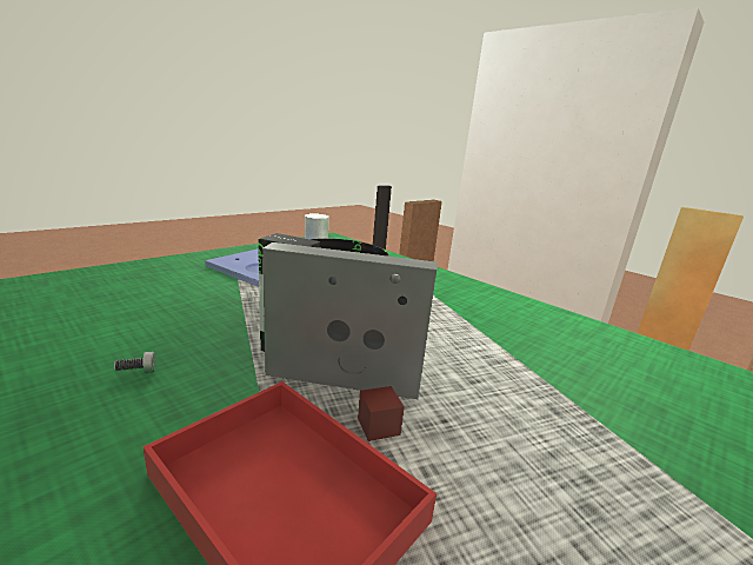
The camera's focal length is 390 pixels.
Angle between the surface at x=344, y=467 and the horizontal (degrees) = 0
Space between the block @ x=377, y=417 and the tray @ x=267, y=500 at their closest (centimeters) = 2.2
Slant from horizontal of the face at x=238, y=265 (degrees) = 1
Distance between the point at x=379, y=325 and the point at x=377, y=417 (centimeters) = 7.7
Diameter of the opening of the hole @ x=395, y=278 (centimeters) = 0.9
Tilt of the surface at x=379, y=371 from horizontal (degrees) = 90
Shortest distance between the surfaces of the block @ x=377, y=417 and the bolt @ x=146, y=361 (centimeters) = 19.4
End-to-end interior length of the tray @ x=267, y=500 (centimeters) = 14.7
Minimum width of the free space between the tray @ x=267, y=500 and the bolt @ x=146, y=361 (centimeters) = 11.2
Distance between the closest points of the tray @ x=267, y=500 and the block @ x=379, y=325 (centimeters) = 3.6
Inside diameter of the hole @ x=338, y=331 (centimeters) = 2.1
